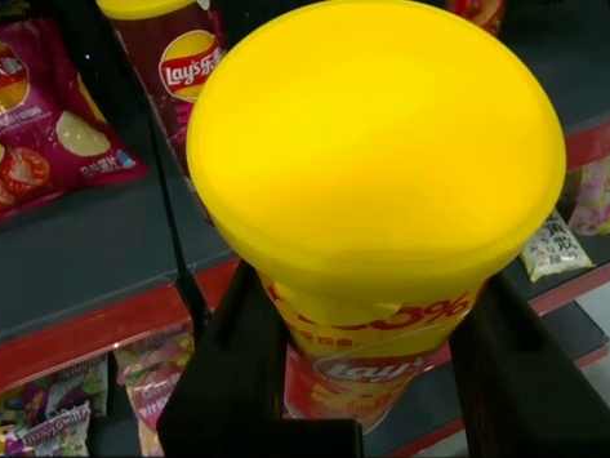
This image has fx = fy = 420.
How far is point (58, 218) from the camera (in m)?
0.433
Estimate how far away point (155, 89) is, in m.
0.285
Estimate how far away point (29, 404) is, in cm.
72.3
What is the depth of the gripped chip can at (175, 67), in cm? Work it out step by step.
Real size ≈ 5.8 cm
Edges: (143, 85), (220, 45)
Size in the image = √((220 − 143)² + (85 − 45)²) = 87 px
Distance from the camera = focal length × real size / size in the image = 420 × 5.8 / 87 = 28.0 cm
